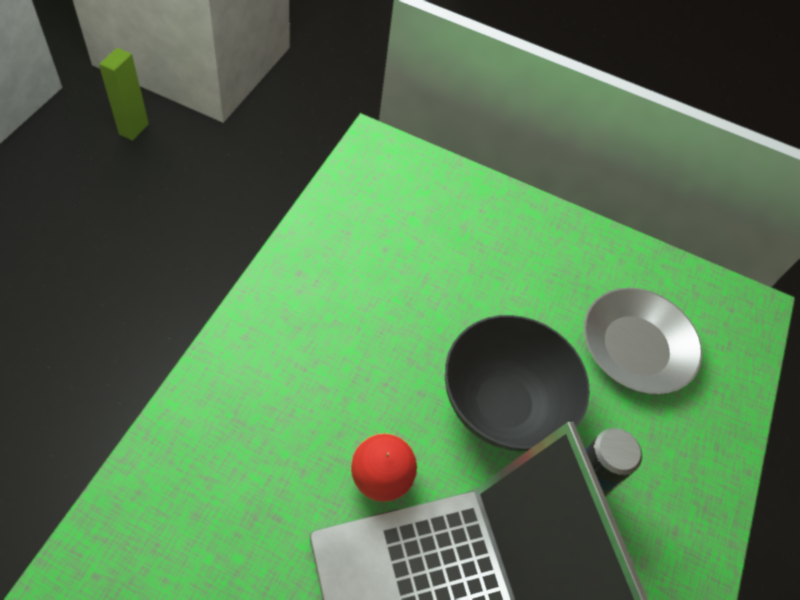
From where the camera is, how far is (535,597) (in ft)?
2.588

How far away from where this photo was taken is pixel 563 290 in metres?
1.072

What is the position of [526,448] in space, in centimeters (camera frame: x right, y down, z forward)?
(14.6, 17.2, 85.7)

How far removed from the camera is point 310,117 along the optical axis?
8.034 ft

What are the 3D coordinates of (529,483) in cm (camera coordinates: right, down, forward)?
(14.0, 19.9, 80.2)

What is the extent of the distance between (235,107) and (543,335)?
69.48 inches

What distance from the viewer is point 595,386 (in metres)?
0.994

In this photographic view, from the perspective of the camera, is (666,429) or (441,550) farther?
(666,429)

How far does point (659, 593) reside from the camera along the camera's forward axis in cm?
85.9

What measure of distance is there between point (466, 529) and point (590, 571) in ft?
0.573

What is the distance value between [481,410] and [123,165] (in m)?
1.701

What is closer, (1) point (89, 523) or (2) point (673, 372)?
(1) point (89, 523)

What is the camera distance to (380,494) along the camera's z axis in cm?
83.4

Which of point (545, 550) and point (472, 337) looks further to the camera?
point (472, 337)

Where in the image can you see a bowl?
(515, 381)

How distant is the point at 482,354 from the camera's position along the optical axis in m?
0.975

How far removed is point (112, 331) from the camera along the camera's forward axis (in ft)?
6.414

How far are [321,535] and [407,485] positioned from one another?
4.42 inches
